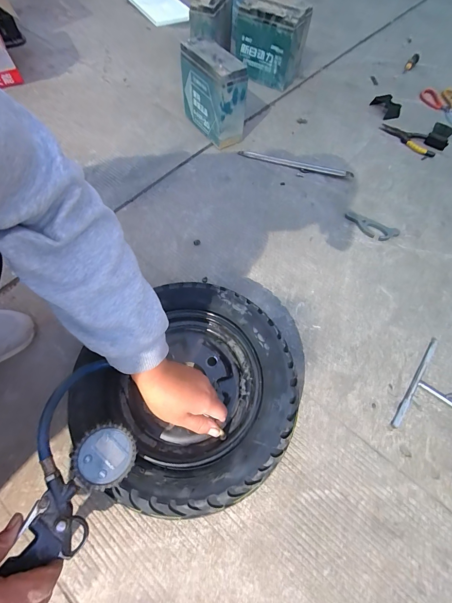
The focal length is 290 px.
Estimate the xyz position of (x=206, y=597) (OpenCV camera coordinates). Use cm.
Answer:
(-2.4, 36.1, 35.8)

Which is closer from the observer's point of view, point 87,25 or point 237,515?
point 237,515

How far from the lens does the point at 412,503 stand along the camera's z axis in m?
0.413

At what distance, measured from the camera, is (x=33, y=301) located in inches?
21.05

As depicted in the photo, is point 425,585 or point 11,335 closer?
point 425,585

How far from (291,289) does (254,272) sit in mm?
79

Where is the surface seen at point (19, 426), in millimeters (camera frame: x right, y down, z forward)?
(-311, 188, 441)

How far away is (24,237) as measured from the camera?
0.236m

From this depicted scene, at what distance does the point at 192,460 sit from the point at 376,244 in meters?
0.558

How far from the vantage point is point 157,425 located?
0.409 meters

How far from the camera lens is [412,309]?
559mm

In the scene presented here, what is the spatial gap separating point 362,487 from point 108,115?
1009 mm

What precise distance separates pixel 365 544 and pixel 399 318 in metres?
0.361

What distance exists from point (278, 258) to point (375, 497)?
1.388ft

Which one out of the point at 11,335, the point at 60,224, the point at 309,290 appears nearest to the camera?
the point at 60,224

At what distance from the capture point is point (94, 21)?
102.4 centimetres

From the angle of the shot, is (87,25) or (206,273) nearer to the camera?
(206,273)

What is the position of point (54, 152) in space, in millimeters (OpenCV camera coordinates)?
(-138, -120, 236)

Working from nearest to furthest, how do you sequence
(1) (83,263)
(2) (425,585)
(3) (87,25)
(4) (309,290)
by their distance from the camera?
(1) (83,263)
(2) (425,585)
(4) (309,290)
(3) (87,25)

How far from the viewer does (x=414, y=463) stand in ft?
1.435

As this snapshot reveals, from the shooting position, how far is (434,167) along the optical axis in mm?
770

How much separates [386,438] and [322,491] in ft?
0.427

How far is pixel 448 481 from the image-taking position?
428 millimetres
